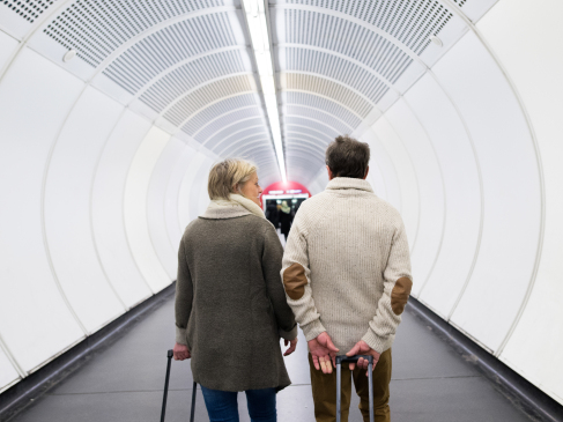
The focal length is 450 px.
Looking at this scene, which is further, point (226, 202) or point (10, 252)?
point (10, 252)

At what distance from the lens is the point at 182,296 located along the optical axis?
102 inches

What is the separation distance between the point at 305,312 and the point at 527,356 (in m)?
2.95

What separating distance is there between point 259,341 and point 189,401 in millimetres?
2369

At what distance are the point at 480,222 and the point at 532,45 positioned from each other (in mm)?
2482

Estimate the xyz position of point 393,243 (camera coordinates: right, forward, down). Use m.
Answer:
(0.61, 2.41, 0.18)

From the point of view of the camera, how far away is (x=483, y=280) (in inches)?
214

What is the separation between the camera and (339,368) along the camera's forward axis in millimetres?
2280

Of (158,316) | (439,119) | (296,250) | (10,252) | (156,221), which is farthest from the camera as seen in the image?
(156,221)

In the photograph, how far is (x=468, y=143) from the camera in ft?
18.8

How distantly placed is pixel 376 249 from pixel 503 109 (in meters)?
3.15

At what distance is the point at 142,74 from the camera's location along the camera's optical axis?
6.94 meters

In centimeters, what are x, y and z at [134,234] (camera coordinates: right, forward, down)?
(-297, 919, 47)

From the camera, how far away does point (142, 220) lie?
9.84 m

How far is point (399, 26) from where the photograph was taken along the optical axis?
5.72 metres

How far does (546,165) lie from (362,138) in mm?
7041

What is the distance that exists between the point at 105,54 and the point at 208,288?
4.51 meters

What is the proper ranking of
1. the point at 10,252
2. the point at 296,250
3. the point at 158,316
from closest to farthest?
the point at 296,250 < the point at 10,252 < the point at 158,316

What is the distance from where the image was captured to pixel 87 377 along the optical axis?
512 centimetres

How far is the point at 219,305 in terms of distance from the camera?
95.5 inches

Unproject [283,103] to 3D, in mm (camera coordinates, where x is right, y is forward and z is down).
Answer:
(66, 11617, -2796)

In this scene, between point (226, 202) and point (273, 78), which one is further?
point (273, 78)
